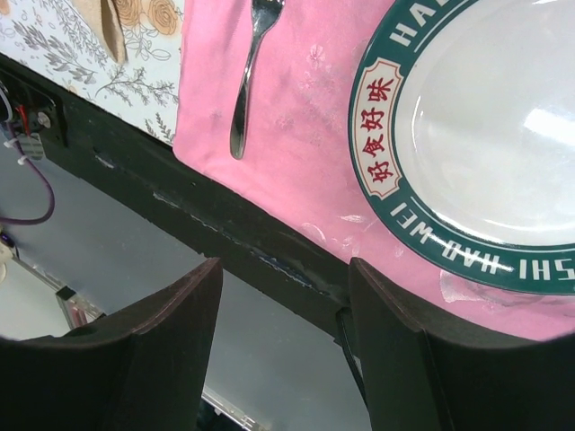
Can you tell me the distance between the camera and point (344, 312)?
34.7 cm

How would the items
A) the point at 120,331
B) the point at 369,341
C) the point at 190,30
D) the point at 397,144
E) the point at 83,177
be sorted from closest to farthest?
the point at 120,331, the point at 369,341, the point at 397,144, the point at 190,30, the point at 83,177

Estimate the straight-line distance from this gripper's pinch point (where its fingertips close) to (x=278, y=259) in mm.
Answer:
214

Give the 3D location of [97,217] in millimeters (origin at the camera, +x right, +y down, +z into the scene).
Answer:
(-274, -3, 504)

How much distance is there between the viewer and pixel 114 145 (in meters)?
0.390

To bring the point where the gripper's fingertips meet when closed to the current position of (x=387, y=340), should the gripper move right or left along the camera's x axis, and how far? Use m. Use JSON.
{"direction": "right", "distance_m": 0.027}

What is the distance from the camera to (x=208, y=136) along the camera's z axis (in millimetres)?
299

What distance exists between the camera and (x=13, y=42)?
1.218 feet

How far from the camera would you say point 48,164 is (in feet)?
1.600

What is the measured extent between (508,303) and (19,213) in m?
0.771

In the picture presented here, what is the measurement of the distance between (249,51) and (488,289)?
0.241m

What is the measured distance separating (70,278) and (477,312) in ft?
2.430

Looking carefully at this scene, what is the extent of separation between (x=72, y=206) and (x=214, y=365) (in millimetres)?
340

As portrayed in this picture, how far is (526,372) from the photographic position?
1.69 inches

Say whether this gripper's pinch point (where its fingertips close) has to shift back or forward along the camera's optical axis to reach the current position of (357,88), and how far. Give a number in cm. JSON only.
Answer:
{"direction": "forward", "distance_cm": 5.3}

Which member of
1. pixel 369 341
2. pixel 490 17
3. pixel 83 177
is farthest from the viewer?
pixel 83 177

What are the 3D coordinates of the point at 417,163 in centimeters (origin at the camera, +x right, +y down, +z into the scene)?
(8.3, -3.6, 22.6)

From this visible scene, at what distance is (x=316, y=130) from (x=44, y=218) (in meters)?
0.566

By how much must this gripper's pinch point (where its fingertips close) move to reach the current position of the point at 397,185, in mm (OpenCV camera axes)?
(75, -42, 86)

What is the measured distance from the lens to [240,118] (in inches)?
10.90

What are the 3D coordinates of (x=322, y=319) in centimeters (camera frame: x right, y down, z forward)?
(3.7, 10.7, 38.0)

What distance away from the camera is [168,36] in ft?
0.897

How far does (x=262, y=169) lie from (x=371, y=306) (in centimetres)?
20.6

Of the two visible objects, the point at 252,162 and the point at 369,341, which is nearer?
the point at 369,341

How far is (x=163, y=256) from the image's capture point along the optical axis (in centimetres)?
47.2

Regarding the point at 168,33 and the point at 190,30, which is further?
the point at 168,33
